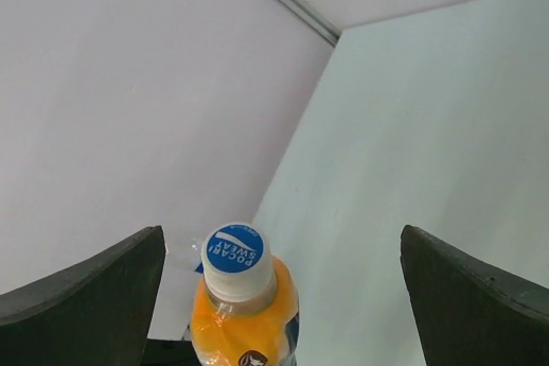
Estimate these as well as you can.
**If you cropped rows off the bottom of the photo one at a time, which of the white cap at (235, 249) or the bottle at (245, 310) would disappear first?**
the bottle

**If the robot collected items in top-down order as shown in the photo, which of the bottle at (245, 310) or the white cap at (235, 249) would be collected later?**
the bottle

